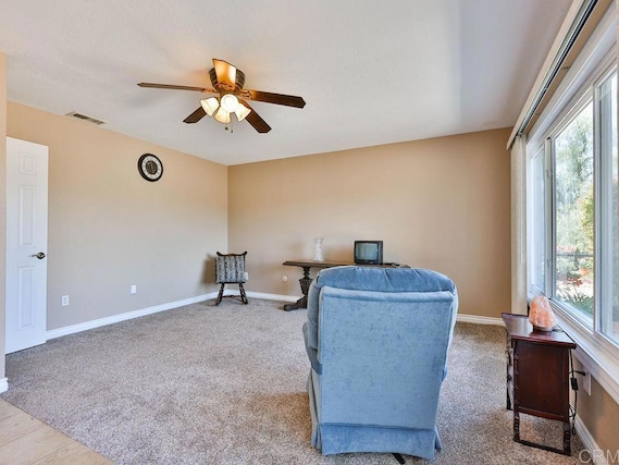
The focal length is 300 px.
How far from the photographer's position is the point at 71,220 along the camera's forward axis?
11.2 feet

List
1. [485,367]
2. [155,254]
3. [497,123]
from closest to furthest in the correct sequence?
1. [485,367]
2. [497,123]
3. [155,254]

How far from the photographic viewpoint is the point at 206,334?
3.39m

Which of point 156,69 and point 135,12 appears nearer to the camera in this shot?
point 135,12

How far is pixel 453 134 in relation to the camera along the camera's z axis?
4053 mm

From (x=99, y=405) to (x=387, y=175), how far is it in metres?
4.09

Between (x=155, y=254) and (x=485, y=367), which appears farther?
(x=155, y=254)

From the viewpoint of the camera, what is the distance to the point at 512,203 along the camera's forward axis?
3.32 meters

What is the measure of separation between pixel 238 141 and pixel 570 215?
146 inches

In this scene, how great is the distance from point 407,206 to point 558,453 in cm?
313

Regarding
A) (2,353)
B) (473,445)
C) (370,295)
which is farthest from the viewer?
(2,353)

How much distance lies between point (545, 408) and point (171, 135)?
450 cm

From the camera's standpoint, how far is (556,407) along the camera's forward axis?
1656 millimetres

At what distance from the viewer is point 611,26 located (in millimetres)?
1465

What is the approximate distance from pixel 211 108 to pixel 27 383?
8.34ft

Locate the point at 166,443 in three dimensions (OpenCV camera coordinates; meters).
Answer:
(-0.78, 1.15, 1.62)

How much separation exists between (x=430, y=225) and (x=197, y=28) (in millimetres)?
3535

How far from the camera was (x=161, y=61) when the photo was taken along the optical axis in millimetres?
2284

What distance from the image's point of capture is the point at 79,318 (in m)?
3.47

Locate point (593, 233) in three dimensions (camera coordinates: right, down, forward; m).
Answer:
(1.68, 0.01, 1.87)

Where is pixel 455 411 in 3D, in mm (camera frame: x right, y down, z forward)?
(935, 1151, 1990)

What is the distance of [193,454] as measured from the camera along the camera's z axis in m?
1.54

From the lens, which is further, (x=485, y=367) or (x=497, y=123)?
(x=497, y=123)
